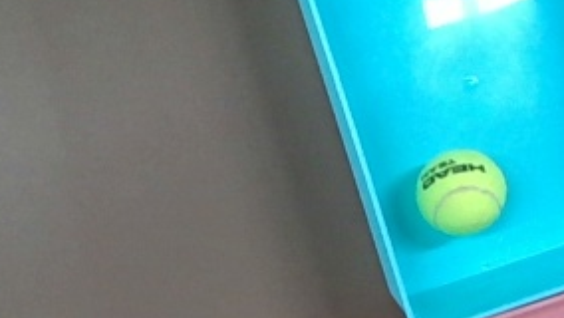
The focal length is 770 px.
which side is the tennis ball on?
right
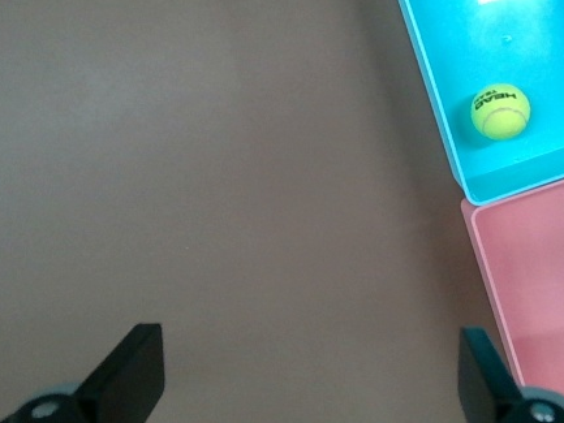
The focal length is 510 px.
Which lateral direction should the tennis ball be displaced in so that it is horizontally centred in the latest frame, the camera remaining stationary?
left
